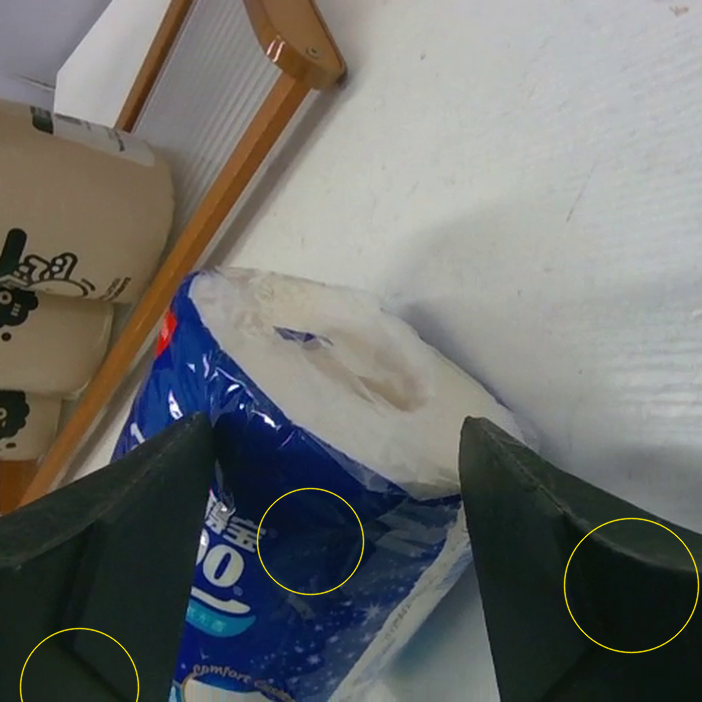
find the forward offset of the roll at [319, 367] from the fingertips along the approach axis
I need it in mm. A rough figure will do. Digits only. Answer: 13
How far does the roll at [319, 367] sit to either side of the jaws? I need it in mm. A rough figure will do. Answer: left by 4
